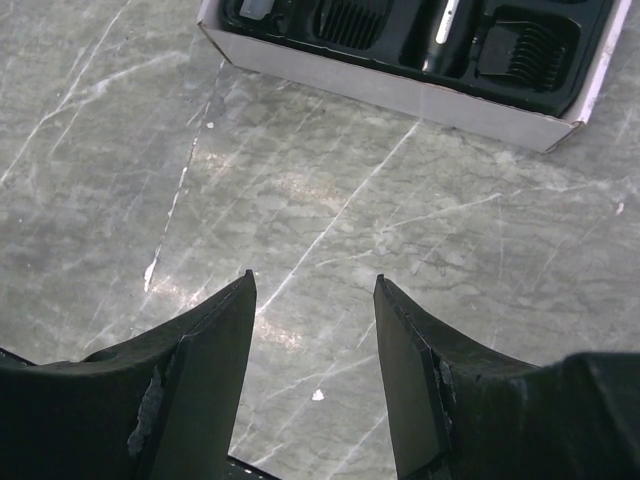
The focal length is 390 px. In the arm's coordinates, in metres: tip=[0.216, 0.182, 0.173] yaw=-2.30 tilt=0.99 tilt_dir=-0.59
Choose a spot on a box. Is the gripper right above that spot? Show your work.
Box: pixel (430, 102)
Where the gripper would land: (365, 282)
Error right in the image: about 0.051 m
Error up in the image: about 0.127 m
Image right, in the arm's axes = (cos(yaw), sin(yaw)) = (cos(-2.30), sin(-2.30)) = (-0.666, -0.746)
Image up, in the arm's axes = (-sin(yaw), cos(yaw)) = (0.746, -0.666)
Move = error right * image right + error up * image up = 0.051 * (-0.666, -0.746) + 0.127 * (0.746, -0.666) = (0.061, -0.123) m
Target = tip + move = (0.216, 0.182) + (0.061, -0.123) = (0.277, 0.059) m
Distance to move = sqrt(0.061^2 + (-0.123)^2) = 0.137 m
Lined up (within 0.02 m)? 0.137 >= 0.02, so no
